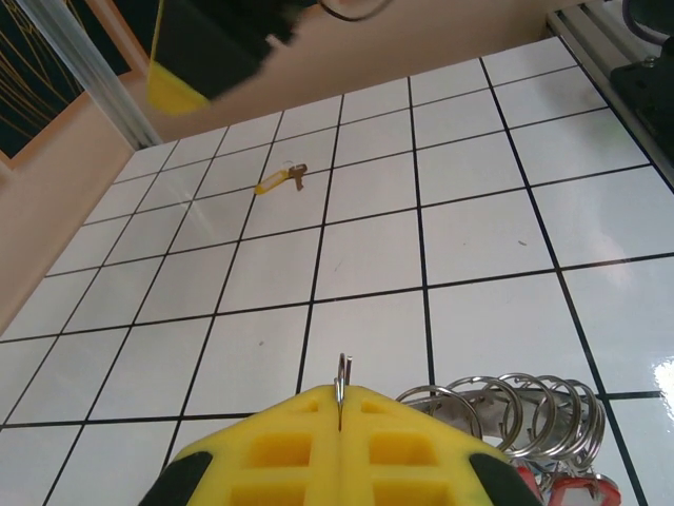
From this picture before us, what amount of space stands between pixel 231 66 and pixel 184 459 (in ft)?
0.687

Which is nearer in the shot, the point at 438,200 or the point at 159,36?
the point at 159,36

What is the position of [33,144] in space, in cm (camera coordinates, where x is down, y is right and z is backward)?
(-16.4, -44.7, -61.1)

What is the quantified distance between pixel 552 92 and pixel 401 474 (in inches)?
20.31

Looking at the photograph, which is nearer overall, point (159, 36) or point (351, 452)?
point (351, 452)

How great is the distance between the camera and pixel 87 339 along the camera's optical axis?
0.434m

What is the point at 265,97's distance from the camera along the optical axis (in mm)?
729

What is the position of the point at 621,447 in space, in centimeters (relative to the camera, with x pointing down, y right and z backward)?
(10.5, 15.7, -22.5)

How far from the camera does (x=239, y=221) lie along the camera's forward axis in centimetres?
49.1

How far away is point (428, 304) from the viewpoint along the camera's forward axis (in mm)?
329

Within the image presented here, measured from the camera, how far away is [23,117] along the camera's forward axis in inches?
23.77

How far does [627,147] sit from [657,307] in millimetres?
176

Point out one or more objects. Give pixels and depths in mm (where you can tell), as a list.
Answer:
- keyring [341,377]
- single yellow-tagged key [278,179]: 522 mm

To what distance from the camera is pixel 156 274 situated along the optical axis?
0.475 metres

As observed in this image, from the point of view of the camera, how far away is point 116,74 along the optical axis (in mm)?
731

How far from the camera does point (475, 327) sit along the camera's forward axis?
0.992 ft

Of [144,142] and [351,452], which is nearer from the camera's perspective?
[351,452]

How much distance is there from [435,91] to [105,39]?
0.554m
